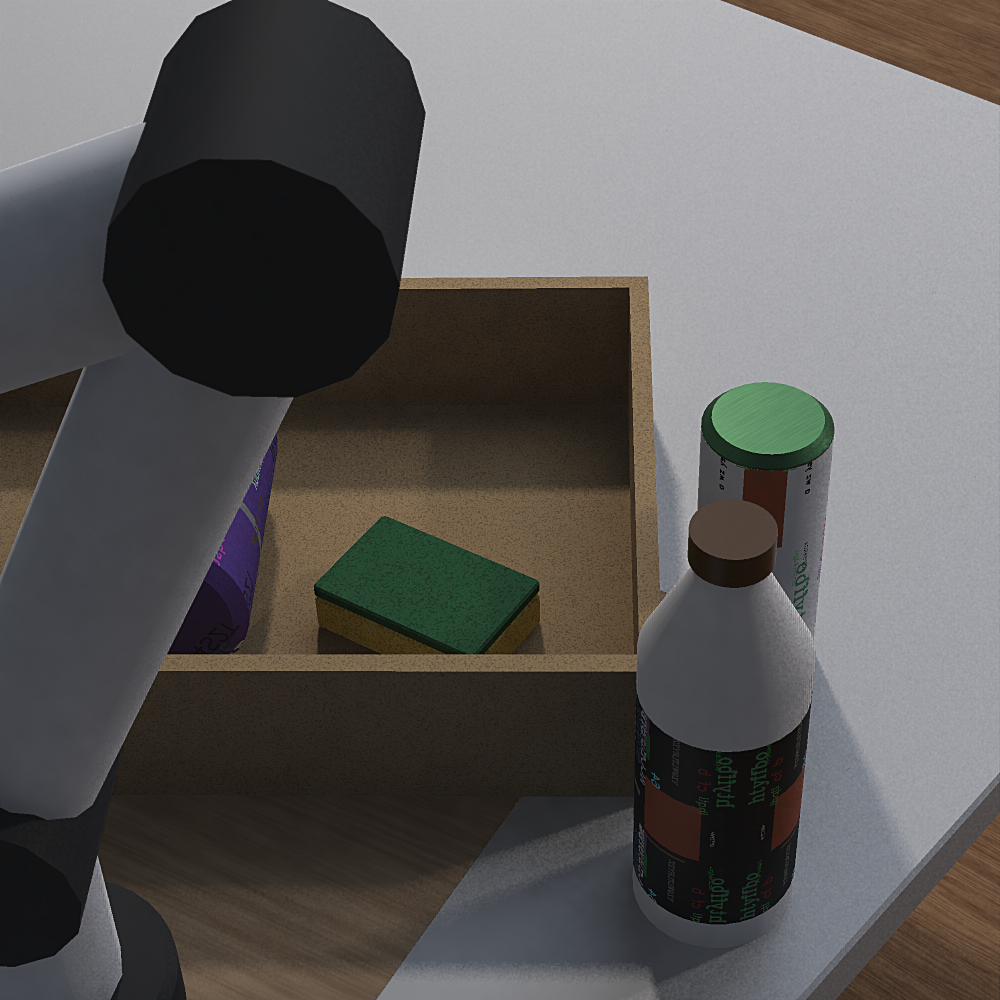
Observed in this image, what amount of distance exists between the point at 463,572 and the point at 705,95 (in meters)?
0.463

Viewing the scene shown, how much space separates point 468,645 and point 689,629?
193mm

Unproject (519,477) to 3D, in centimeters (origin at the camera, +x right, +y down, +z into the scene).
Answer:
(0.9, -1.1, 102.3)

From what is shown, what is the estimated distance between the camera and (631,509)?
38.57 inches

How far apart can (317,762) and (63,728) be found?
23.3 centimetres

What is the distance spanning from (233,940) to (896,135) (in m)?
0.657

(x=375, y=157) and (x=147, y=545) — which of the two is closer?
(x=375, y=157)

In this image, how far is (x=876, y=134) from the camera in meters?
1.244

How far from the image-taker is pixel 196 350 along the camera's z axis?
1.735 ft

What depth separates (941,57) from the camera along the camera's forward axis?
2483 mm

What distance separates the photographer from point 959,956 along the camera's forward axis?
154.7 centimetres

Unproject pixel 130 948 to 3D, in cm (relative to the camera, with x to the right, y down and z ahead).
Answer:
(-13.7, 16.6, 78.5)

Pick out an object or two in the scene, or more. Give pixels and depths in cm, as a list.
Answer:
- sponge (425, 596): 92.7 cm

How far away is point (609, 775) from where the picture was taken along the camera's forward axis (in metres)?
0.869

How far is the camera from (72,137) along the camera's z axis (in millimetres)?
1268

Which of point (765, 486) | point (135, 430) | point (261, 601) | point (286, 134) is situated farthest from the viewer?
point (261, 601)

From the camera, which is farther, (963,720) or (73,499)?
(963,720)

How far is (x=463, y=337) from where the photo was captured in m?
1.036
